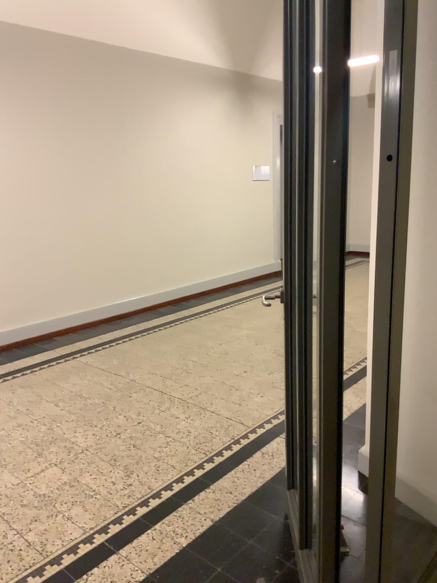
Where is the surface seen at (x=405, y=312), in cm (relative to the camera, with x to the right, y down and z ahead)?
(46, 7, 118)

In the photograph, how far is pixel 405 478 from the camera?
4.72 feet

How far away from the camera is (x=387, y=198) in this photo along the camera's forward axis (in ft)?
3.68

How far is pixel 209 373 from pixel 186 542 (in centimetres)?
192

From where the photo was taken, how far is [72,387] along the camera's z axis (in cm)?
374

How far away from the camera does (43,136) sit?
478 centimetres

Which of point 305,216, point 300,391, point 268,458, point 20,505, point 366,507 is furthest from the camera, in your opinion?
point 268,458

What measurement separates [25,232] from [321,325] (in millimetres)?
4089

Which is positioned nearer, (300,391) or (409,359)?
(409,359)

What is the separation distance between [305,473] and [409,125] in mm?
1505

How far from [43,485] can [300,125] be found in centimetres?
216

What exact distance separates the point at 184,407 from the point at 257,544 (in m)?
1.41

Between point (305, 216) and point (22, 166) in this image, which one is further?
point (22, 166)

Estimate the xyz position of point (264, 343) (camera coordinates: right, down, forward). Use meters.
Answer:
(0.44, 0.56, 4.61)

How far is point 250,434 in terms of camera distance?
298cm

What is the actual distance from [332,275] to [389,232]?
0.18 metres

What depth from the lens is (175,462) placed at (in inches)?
106

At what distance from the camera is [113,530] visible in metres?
2.18

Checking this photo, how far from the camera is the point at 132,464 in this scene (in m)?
2.69

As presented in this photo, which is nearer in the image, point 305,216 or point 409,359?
point 409,359

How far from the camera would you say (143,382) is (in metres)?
3.80

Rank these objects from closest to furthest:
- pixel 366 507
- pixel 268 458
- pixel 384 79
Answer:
pixel 384 79 → pixel 366 507 → pixel 268 458

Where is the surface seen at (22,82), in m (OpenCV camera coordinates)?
(-1.86, -1.94, 4.62)
